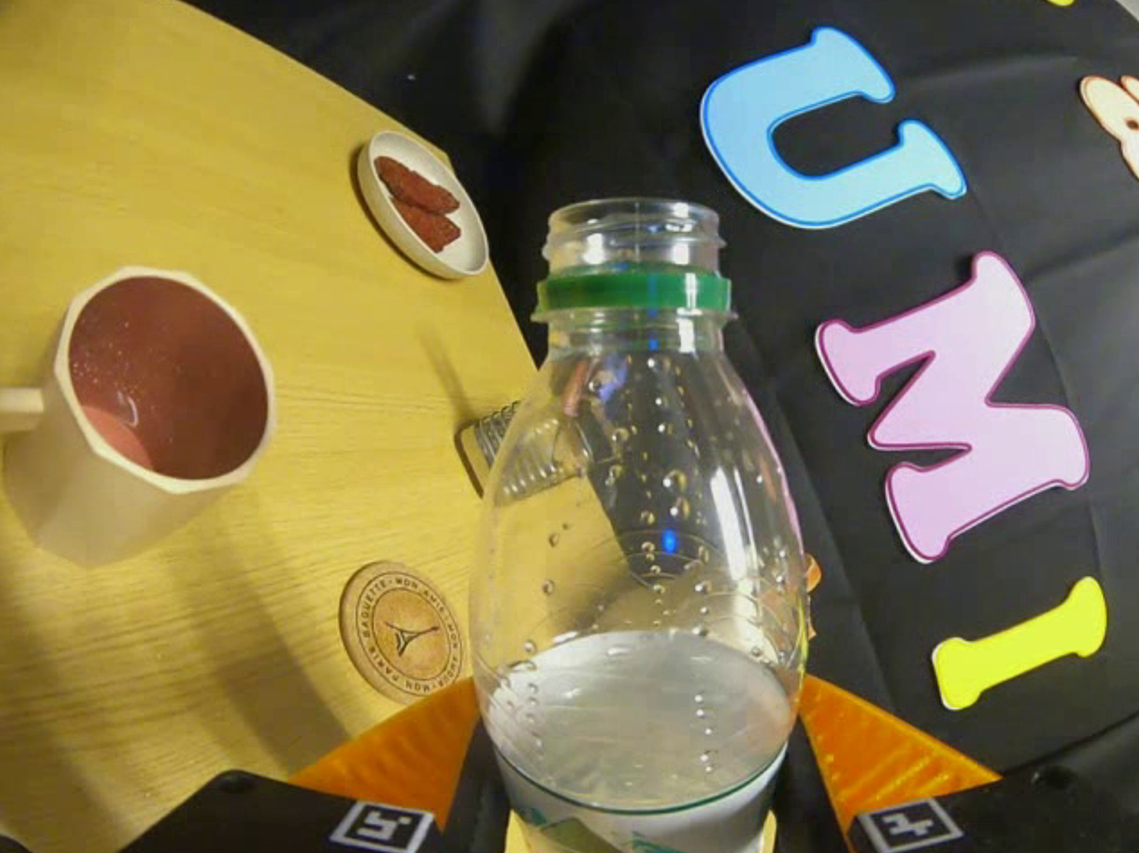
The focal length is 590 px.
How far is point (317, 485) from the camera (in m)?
0.307
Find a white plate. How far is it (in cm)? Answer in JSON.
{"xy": [405, 148], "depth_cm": 63.0}
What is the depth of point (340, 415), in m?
0.362
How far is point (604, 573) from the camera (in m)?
0.087
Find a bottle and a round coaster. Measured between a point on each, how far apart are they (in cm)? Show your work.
Bottle: at (636, 561), depth ≈ 8.7 cm
Round coaster: at (396, 624), depth ≈ 28.3 cm
Difference across the image ≈ 16.8 cm
Depth difference = 28.3 − 8.7 = 19.6 cm
Total distance = √(difference across the image² + depth difference²) = √(16.8² + 19.6²) = 25.8 cm
